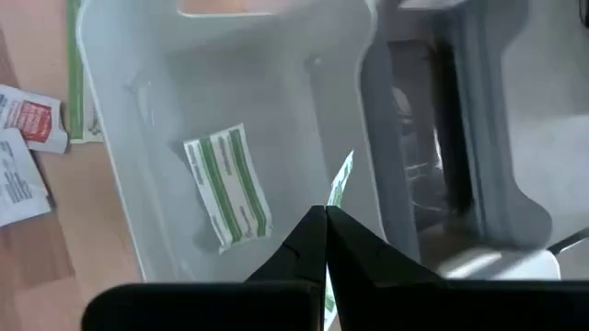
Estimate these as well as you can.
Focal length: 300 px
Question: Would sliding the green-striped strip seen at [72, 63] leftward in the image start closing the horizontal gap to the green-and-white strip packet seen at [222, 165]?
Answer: no

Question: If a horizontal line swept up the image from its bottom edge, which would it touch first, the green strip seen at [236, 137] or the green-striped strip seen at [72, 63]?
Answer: the green strip

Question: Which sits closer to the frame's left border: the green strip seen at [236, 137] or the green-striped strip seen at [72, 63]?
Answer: the green-striped strip

